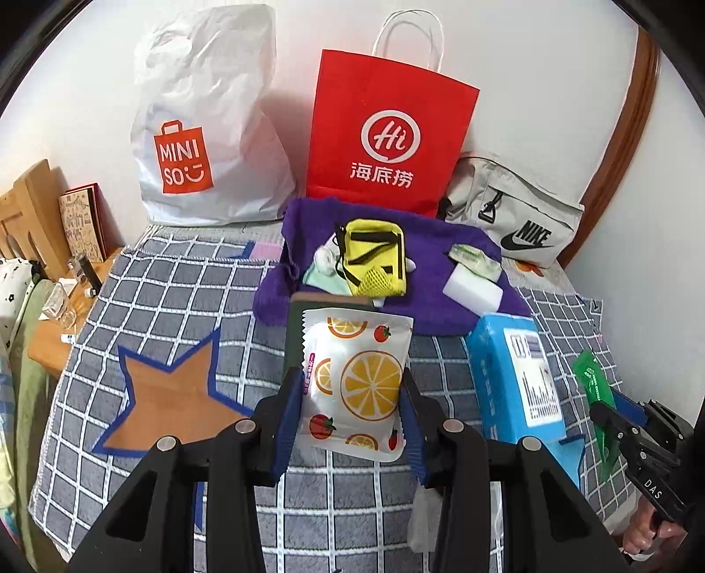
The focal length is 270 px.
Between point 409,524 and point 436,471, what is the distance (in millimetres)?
193

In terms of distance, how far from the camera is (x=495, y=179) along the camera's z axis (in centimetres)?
38.7

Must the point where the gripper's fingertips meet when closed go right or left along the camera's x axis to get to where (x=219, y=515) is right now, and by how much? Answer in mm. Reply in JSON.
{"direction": "left", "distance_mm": 29}

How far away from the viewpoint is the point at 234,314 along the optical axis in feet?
0.941

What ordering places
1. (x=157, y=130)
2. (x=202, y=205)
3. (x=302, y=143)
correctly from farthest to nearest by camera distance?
(x=302, y=143), (x=202, y=205), (x=157, y=130)

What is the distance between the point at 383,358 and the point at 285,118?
47.4 cm

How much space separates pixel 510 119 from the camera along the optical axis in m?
0.381

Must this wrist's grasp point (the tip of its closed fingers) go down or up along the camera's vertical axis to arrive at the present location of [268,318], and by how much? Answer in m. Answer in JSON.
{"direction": "up", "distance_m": 0.022}

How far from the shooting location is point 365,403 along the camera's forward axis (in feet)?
0.348

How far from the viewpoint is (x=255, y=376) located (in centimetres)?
24.5

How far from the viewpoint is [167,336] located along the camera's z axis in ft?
0.830

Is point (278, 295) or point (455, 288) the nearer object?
point (278, 295)

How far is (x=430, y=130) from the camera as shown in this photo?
0.321 metres

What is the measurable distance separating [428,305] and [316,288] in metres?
0.146

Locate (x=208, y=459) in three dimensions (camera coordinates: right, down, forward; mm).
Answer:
(-42, 46, 64)

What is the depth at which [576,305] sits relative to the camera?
1.443 feet

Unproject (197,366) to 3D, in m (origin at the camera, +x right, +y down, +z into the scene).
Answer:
(-0.152, 0.061, 0.239)

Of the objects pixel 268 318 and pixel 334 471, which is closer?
pixel 334 471

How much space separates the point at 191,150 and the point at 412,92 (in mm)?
296

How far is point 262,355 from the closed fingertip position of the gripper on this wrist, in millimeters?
157

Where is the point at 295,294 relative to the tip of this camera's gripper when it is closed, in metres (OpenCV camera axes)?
(-0.048, -0.046, 0.117)

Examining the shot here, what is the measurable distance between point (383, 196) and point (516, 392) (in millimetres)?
343

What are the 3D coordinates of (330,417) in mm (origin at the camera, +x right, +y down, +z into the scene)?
(-7, 46, 107)

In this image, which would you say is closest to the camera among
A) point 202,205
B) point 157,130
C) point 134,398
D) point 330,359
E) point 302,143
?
point 330,359

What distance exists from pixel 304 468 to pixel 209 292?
22.7cm

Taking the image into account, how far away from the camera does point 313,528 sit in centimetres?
17.0

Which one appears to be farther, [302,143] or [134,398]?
[302,143]
